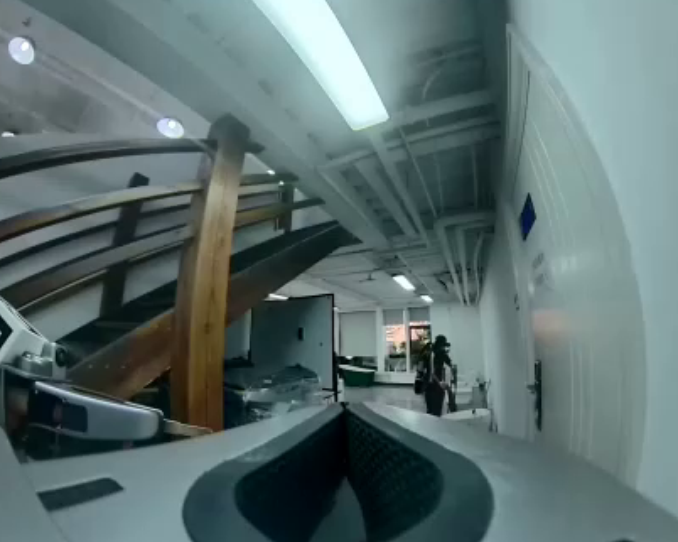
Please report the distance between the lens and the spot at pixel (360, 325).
506.1 cm
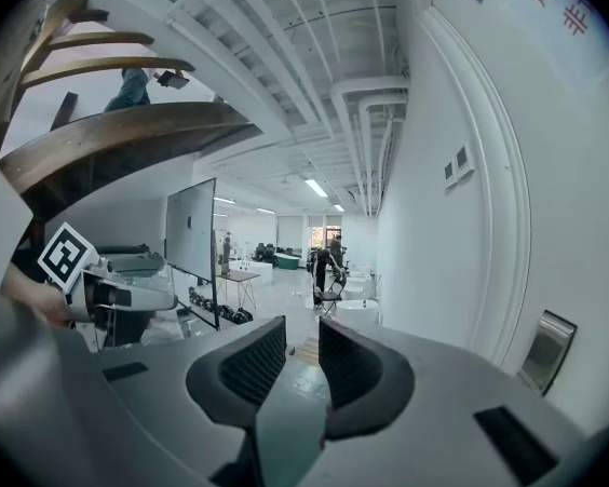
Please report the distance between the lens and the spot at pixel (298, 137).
165.6 cm
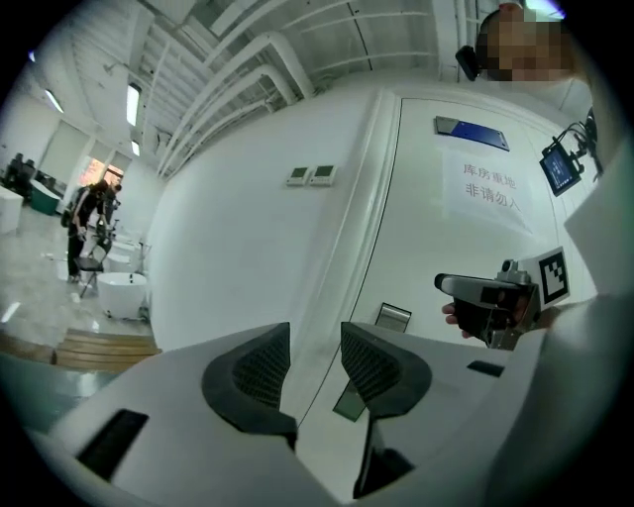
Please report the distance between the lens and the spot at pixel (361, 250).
37.7 cm
